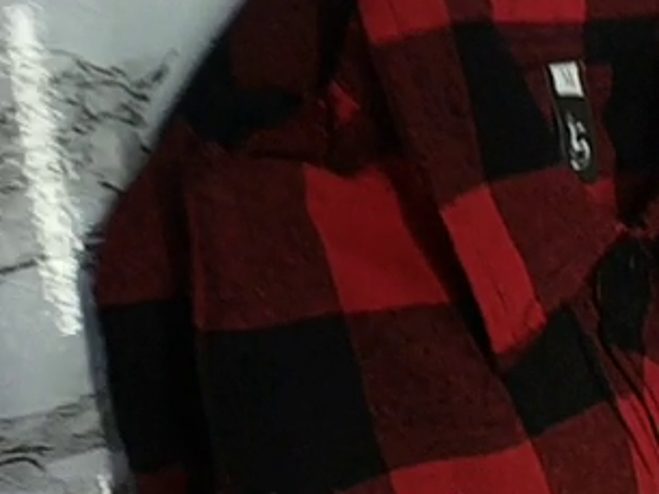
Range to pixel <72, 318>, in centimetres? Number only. 17.6
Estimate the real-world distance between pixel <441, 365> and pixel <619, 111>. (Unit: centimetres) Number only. 11.6
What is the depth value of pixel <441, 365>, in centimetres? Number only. 16.3
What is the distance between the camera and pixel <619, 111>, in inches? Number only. 8.8
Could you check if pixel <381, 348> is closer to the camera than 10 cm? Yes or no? no
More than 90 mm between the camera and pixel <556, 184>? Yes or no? yes
